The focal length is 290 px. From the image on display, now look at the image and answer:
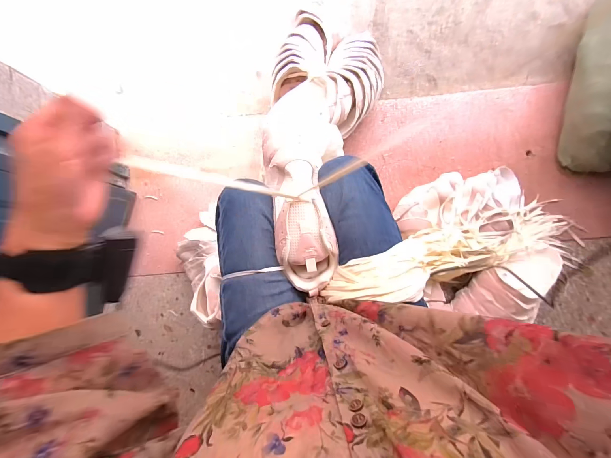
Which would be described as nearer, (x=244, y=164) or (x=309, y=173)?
(x=309, y=173)

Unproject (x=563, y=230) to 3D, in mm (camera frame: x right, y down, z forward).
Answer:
(813, 6, 908)

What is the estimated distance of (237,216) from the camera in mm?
462

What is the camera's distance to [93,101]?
975 millimetres

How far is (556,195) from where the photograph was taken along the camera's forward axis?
91.1 cm

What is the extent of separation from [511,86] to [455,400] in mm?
1108

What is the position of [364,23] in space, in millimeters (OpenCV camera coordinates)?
(209, -725, 1014)

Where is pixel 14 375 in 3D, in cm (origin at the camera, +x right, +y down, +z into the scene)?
(-21.9, 11.0, 21.6)

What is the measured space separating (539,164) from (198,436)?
1148mm

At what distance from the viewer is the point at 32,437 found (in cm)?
21.0

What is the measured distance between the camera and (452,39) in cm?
95.4

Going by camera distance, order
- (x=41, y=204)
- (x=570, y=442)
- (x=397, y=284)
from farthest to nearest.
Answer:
(x=397, y=284)
(x=41, y=204)
(x=570, y=442)

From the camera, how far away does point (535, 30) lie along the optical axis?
41.48 inches

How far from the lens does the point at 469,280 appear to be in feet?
2.94

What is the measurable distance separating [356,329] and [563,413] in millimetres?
182

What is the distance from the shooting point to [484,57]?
99.3 cm

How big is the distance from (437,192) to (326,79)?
1.389 ft

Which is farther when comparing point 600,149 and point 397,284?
point 600,149

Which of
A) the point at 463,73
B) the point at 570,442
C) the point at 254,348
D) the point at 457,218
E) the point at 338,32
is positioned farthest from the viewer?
the point at 463,73

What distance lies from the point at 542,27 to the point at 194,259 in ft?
4.76

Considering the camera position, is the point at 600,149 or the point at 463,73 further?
the point at 463,73

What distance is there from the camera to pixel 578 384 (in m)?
0.19

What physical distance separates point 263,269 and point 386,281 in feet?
0.63
